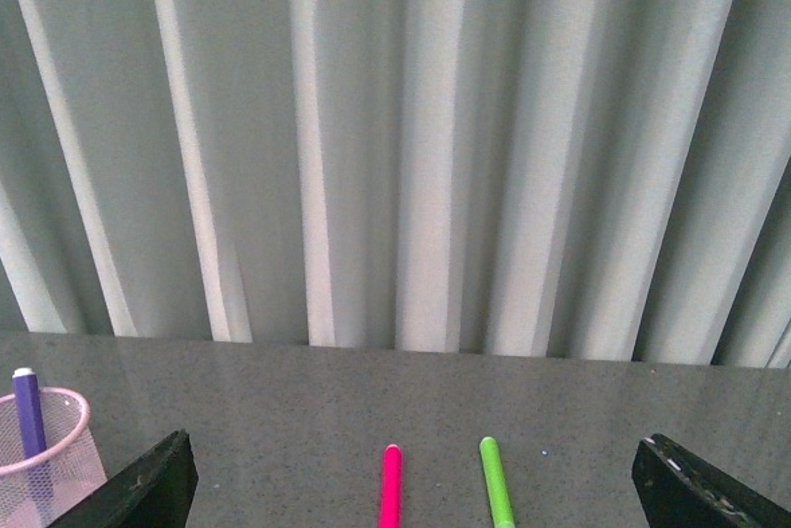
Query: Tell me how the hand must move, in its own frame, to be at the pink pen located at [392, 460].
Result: 1.8 centimetres right, 26.2 centimetres down, 27.1 centimetres forward
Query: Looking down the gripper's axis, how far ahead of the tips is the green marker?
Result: 22.2 centimetres
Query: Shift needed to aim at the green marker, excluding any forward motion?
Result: 10.1 centimetres right, 26.1 centimetres down
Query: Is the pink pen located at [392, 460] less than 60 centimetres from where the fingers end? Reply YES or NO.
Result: YES
